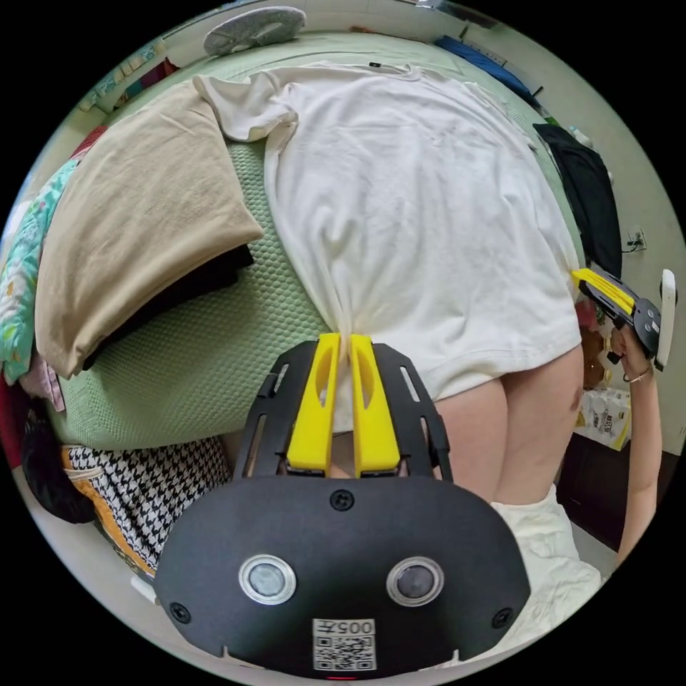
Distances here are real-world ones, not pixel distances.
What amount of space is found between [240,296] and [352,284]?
9.9cm

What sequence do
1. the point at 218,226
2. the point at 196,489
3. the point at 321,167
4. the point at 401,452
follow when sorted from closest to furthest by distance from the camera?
1. the point at 401,452
2. the point at 218,226
3. the point at 321,167
4. the point at 196,489

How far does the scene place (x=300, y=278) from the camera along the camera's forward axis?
161 millimetres

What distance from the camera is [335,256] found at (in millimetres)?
165

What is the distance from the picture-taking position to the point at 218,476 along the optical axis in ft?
1.425

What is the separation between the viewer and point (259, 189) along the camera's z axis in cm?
14.4

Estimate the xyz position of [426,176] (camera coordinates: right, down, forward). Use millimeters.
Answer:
(81, -175, 151)

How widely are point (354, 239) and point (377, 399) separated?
143mm

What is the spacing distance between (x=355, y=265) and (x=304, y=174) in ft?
0.345

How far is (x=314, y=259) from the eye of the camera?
0.527 feet

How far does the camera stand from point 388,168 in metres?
0.150

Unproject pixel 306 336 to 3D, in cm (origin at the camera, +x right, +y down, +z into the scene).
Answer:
(-3.5, -0.9, 16.8)

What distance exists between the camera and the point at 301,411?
0.251 feet

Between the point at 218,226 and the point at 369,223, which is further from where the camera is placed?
the point at 369,223

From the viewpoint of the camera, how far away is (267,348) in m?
0.166

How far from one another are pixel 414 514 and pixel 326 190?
8.80 inches

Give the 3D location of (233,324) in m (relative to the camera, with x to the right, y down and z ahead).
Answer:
(-0.100, -0.020, 0.158)

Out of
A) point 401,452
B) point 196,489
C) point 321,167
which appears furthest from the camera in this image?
point 196,489

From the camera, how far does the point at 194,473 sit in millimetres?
334

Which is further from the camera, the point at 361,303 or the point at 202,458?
the point at 202,458

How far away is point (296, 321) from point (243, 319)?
48 mm

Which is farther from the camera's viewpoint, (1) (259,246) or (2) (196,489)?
(2) (196,489)

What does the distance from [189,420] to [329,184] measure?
27.6cm
